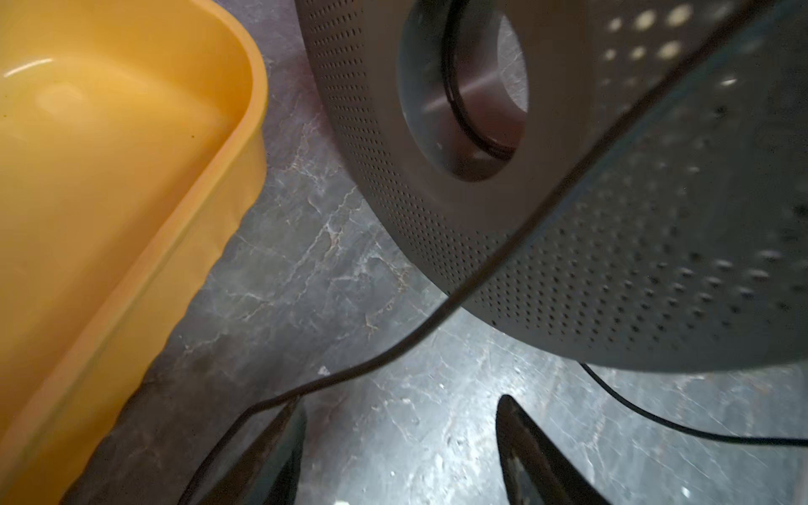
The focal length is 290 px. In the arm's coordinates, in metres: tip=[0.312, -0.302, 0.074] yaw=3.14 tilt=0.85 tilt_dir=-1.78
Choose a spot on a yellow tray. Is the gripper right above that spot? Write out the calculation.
Yellow tray: pixel (133, 85)
Spot straight below the gripper: (370, 397)
Error right in the picture ≈ -0.144 m
Error up in the picture ≈ 0.158 m
Picture right, in the arm's axes = (cos(yaw), sin(yaw)) = (cos(3.14), sin(3.14)) = (-1.000, 0.002)
Picture up, in the arm's axes = (-sin(yaw), cos(yaw)) = (-0.002, -1.000)
Move = error right × picture right + error up × picture up = -0.144 × (-1.000, 0.002) + 0.158 × (-0.002, -1.000) = (0.144, -0.158) m
New position = tip + move = (0.312, -0.302) + (0.144, -0.158) = (0.456, -0.460) m
Length of the move = √(0.144² + (-0.158)²) = 0.214 m
Lined up (within 0.02 m)? 0.214 ≥ 0.02, so no
